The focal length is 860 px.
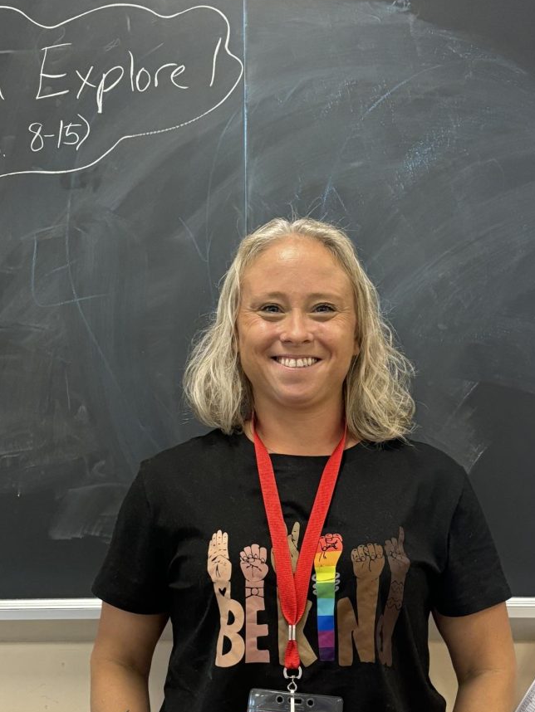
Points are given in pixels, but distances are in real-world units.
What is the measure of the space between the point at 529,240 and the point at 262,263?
61cm

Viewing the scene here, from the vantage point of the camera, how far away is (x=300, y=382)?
4.57 feet

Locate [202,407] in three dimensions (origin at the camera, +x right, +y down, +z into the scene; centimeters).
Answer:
(-11, 9, 152)

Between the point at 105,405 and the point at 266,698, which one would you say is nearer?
the point at 266,698

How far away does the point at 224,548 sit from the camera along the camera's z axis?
1.36 metres

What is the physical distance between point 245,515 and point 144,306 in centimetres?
55

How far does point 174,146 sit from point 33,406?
0.59 meters

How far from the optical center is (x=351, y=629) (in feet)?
4.36

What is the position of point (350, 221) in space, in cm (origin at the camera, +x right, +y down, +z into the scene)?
(17, -27, 174)

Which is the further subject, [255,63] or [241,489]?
[255,63]

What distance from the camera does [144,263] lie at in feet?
5.71

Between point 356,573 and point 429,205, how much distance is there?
0.78 m

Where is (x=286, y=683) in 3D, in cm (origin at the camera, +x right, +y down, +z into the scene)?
(3, 51, 132)

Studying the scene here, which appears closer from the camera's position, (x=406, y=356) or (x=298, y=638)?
(x=298, y=638)

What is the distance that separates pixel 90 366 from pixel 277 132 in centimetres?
60

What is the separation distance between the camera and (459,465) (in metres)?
1.58

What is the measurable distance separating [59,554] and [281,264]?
77 centimetres

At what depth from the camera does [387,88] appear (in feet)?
5.73

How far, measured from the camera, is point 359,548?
4.42 feet

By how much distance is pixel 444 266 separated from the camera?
5.70 ft

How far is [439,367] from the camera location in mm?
1735
